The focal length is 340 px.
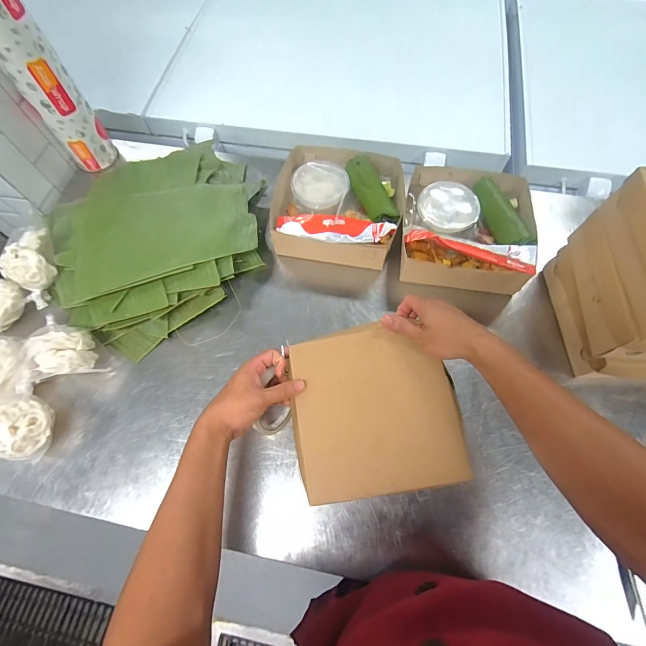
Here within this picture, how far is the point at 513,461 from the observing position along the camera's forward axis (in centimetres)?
48.2

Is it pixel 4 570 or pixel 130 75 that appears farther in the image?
pixel 4 570

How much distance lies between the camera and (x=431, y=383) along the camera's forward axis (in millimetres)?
434

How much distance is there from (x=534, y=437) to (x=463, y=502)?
0.543 ft

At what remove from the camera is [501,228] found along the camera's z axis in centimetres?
56.9

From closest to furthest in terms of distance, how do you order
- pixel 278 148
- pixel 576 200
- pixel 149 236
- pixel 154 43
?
1. pixel 149 236
2. pixel 576 200
3. pixel 278 148
4. pixel 154 43

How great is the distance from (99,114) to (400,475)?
1.017 m

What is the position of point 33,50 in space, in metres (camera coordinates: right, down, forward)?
(-0.459, -0.432, 0.544)

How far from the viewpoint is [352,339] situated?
1.551 feet

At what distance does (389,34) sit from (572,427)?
1.224 meters

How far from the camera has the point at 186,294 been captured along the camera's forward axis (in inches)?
22.28

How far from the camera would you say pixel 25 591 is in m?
1.175

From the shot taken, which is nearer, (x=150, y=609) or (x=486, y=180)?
(x=150, y=609)

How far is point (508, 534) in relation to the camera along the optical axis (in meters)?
0.448

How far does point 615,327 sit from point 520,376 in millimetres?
183

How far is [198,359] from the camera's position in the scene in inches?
22.04

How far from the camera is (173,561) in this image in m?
0.319

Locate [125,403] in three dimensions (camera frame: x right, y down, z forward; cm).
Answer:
(-30.7, 12.6, 53.4)

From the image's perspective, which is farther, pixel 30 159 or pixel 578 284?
pixel 30 159

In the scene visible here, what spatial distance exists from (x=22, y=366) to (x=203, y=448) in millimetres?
333

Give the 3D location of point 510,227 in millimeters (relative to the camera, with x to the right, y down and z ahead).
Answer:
(304, -155, 558)

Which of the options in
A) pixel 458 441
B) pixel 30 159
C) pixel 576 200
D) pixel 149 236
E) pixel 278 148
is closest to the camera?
pixel 458 441

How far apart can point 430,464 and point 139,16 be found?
49.58 inches
